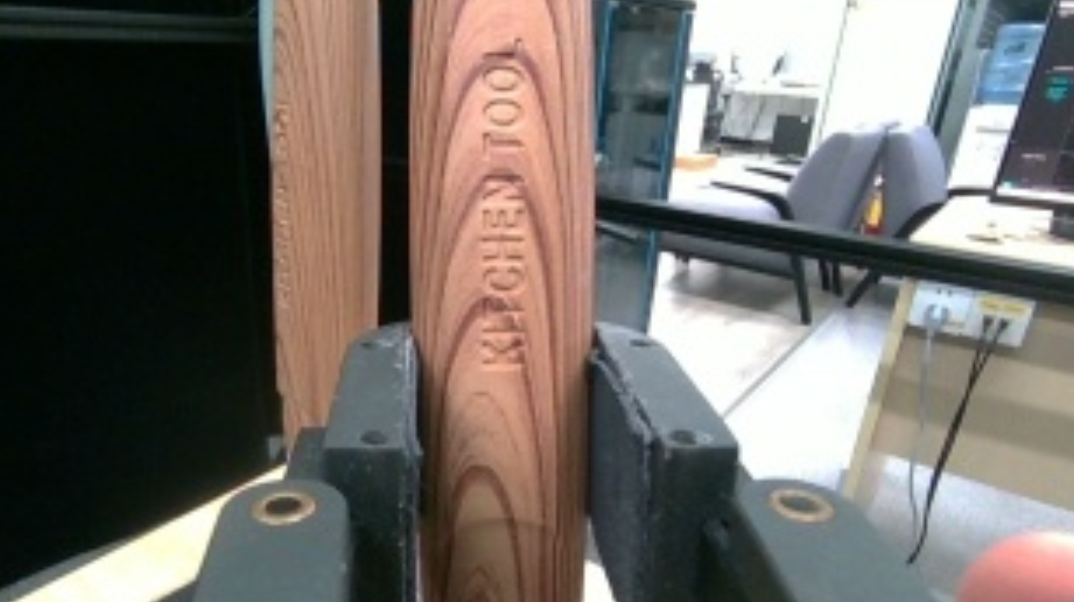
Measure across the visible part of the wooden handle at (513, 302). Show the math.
Real size ≈ 2.2 cm
Edges: (414, 302), (589, 302)
Size in the image = 589 - 414 = 175 px
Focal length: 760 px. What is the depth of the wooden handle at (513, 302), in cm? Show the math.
Distance = focal length × real size / size in the image = 760 × 2.2 / 175 = 9.6 cm
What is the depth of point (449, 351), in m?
0.094
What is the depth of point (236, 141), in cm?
126.7
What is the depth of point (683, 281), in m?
3.491
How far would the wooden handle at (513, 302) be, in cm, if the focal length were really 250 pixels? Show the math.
Distance = focal length × real size / size in the image = 250 × 2.2 / 175 = 3.1 cm
